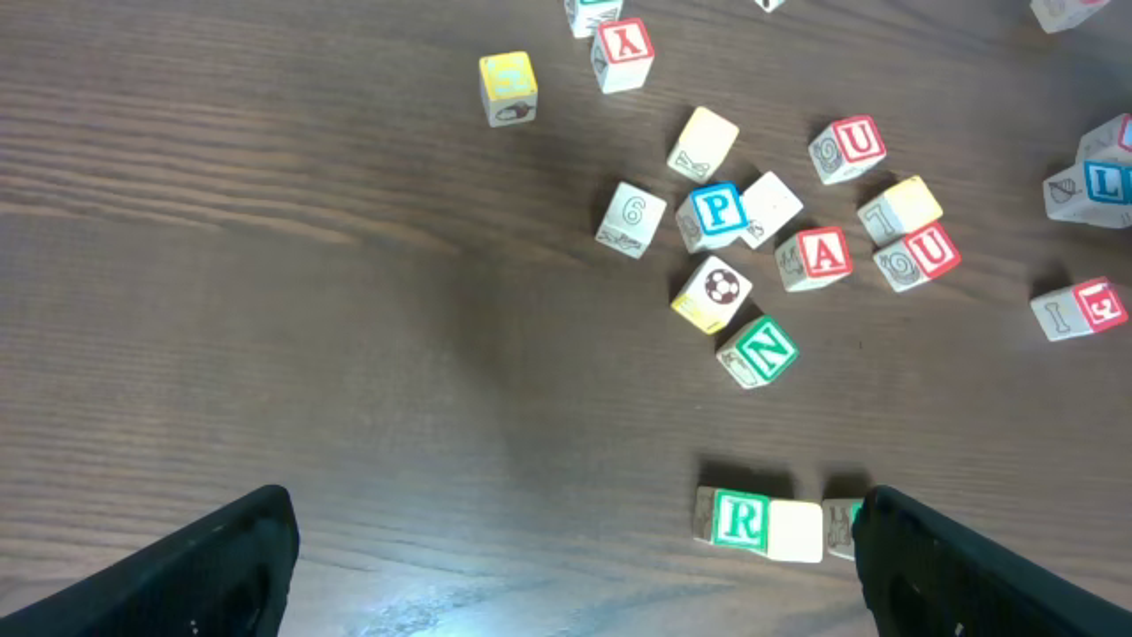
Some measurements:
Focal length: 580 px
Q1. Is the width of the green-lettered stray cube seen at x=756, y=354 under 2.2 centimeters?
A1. Nope.

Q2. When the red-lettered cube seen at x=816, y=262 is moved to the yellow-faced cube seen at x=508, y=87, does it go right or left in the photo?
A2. Left.

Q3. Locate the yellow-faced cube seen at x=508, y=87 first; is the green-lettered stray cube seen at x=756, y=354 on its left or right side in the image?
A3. Right.

